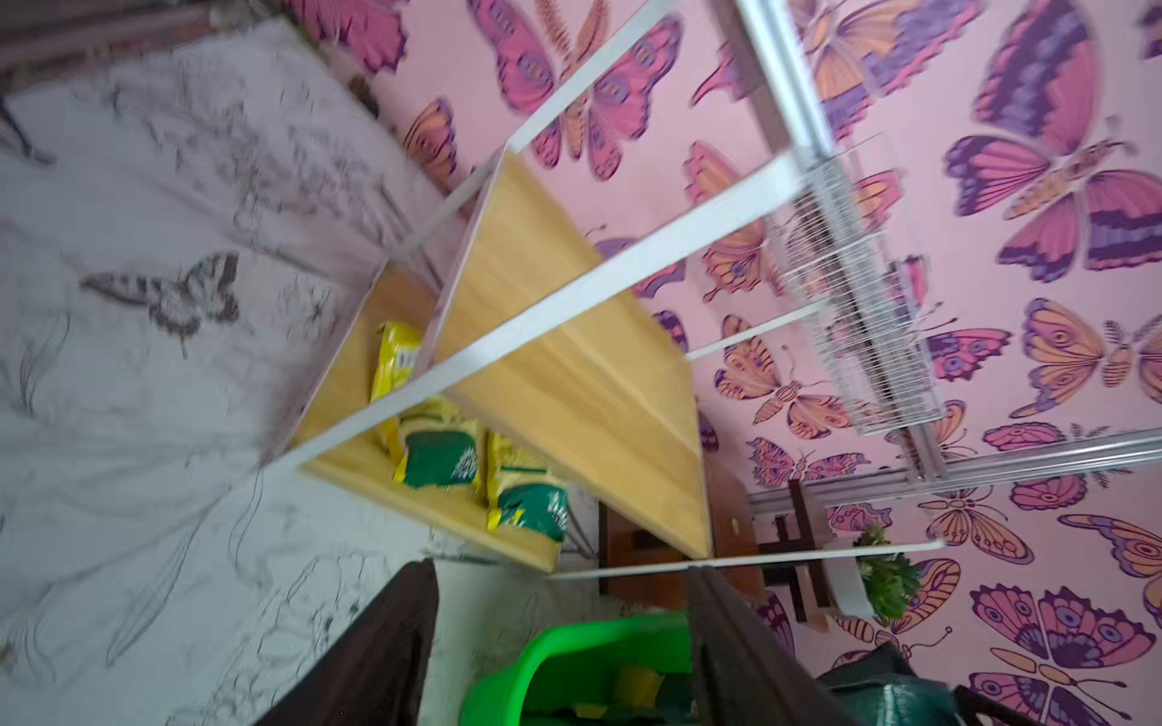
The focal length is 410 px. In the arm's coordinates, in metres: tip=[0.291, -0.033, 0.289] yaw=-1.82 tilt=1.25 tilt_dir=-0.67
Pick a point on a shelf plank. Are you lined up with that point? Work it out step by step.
Shelf plank: pixel (590, 394)
Going straight down, the gripper lands at: (203, 621)
Offset right in the image ≈ 0.117 m
Offset up in the image ≈ 0.121 m
Image right, in the arm's axes = (cos(yaw), sin(yaw)) = (cos(-1.82), sin(-1.82)) = (-0.247, -0.969)
Image up, in the arm's axes = (-sin(yaw), cos(yaw)) = (0.969, -0.247)
Move = offset right × image right + offset up × image up = 0.117 × (-0.247, -0.969) + 0.121 × (0.969, -0.247) = (0.088, -0.143) m
Goal = tip + move = (0.291, -0.033) + (0.088, -0.143) = (0.379, -0.176) m
Distance to move = √(0.088² + (-0.143)²) = 0.168 m
Lined up (within 0.02 m)? 0.168 ≥ 0.02, so no
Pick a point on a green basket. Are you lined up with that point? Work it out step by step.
Green basket: pixel (563, 674)
Going straight down, the gripper lands at: (203, 621)
Offset right in the image ≈ 0.326 m
Offset up in the image ≈ -0.038 m
Image right, in the arm's axes = (cos(yaw), sin(yaw)) = (cos(-1.82), sin(-1.82)) = (-0.247, -0.969)
Image up, in the arm's axes = (-sin(yaw), cos(yaw)) = (0.969, -0.247)
Move = offset right × image right + offset up × image up = 0.326 × (-0.247, -0.969) + (-0.038) × (0.969, -0.247) = (-0.117, -0.307) m
Goal = tip + move = (0.291, -0.033) + (-0.117, -0.307) = (0.174, -0.340) m
Distance to move = √((-0.117)² + (-0.307)²) = 0.329 m
Lined up (within 0.02 m)? 0.329 ≥ 0.02, so no
